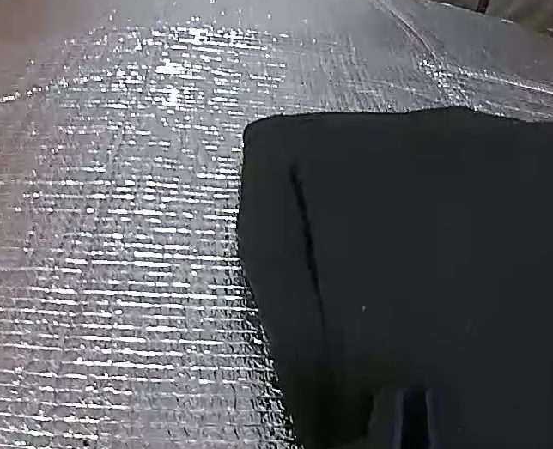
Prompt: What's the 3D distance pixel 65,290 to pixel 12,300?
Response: 20 mm

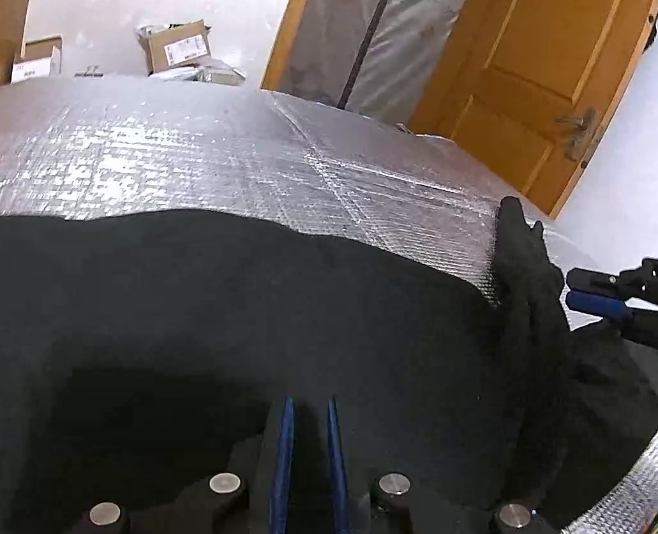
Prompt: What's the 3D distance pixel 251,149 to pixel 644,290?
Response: 361 mm

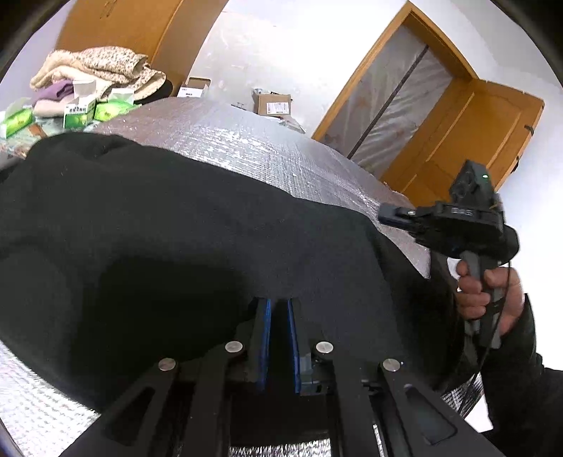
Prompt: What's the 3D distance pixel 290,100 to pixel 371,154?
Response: 961 mm

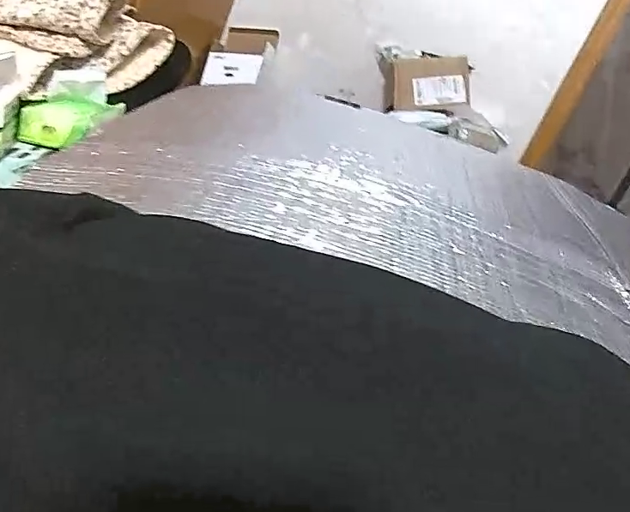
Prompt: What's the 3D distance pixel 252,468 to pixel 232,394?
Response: 30 mm

